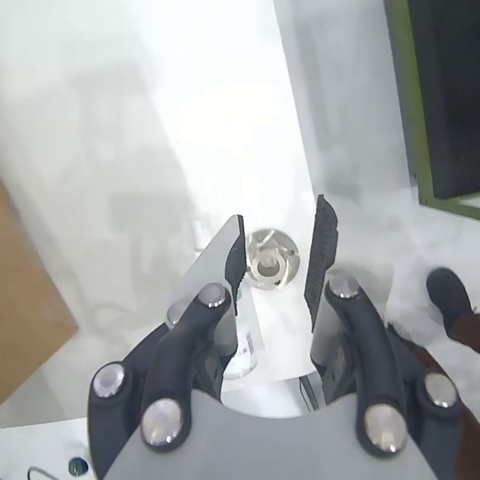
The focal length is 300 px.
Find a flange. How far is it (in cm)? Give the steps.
Pixel: (270, 260)
Edge pixels: (273, 228), (273, 289)
Size in pixels = 289 − 228 = 61 px
Physical size ≈ 5.4 cm
Depth = focal length × physical size ÷ size in pixels = 300 × 5.4 ÷ 61 = 26.6 cm
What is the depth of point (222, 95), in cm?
24.1
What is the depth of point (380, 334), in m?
0.077
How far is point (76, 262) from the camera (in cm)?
26.7
